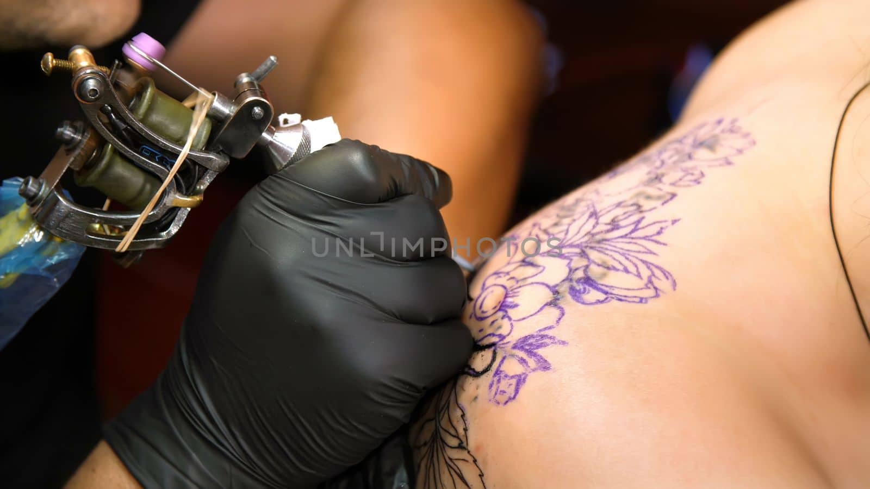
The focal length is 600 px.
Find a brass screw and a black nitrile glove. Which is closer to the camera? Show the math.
Brass screw: pixel (62, 64), depth ≈ 18.5 cm
Black nitrile glove: pixel (306, 328), depth ≈ 21.9 cm
Comparison: 18.5 < 21.9
Closer: brass screw
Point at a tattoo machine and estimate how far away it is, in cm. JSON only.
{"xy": [154, 148], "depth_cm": 20.3}
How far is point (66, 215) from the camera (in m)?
0.199
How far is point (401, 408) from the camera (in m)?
0.226
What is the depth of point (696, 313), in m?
0.223
